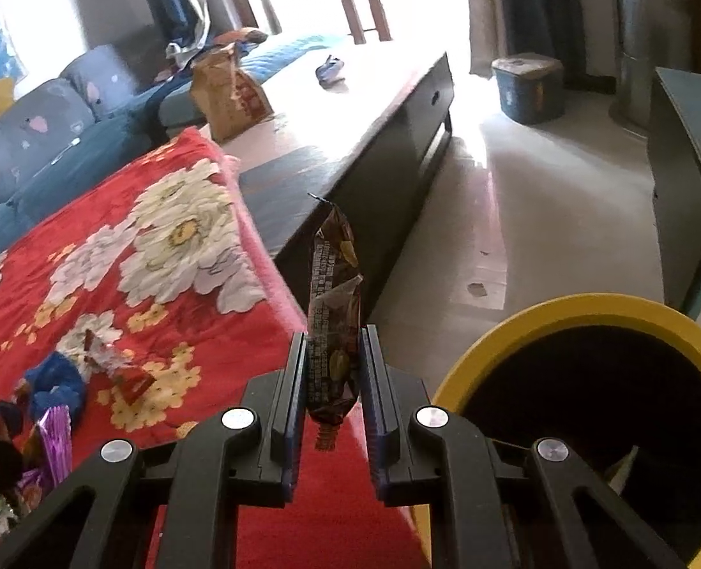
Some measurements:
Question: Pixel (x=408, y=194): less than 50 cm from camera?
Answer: No

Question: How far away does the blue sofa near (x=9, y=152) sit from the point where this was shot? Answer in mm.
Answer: 1700

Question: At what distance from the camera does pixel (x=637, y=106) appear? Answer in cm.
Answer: 117.5

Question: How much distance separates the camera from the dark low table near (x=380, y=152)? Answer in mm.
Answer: 862

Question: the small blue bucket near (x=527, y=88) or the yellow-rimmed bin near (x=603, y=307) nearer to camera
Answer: yellow-rimmed bin

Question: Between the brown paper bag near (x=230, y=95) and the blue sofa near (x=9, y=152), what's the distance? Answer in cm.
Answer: 202.2

